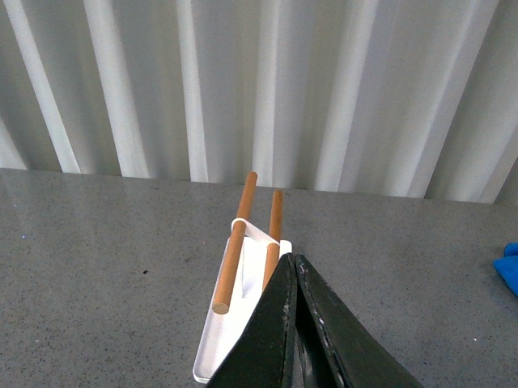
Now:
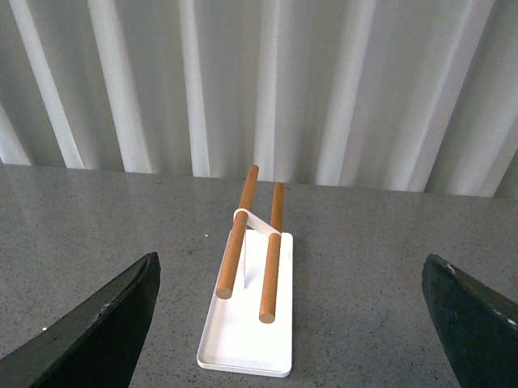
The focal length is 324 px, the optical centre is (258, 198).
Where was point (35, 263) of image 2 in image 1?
[28, 272]
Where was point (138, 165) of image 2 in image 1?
[135, 169]
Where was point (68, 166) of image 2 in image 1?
[64, 171]
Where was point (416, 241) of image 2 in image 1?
[417, 249]
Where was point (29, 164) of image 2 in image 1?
[24, 168]
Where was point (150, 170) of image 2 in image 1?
[148, 175]
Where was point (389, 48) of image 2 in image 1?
[390, 53]
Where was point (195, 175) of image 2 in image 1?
[193, 180]
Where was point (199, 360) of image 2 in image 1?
[195, 374]
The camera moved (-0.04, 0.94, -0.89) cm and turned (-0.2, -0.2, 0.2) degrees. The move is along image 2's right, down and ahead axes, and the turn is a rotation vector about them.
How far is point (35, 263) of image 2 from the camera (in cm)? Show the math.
Match in image 1: (28, 272)
Lens distortion: small
Without the rotation = (28, 272) rotated by (0.2, 0.2, -0.2) degrees = (30, 271)
Parallax in y = 271 - 263 = 8 px, too small to triangulate
Depth by eye ≈ 48.1 cm
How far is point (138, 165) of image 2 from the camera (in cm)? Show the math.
Match in image 1: (135, 169)
Lens distortion: small
Without the rotation = (135, 169) rotated by (0.2, 0.2, -0.2) degrees = (136, 168)
Parallax in y = 168 - 165 = 3 px, too small to triangulate
Depth by eye ≈ 72.8 cm
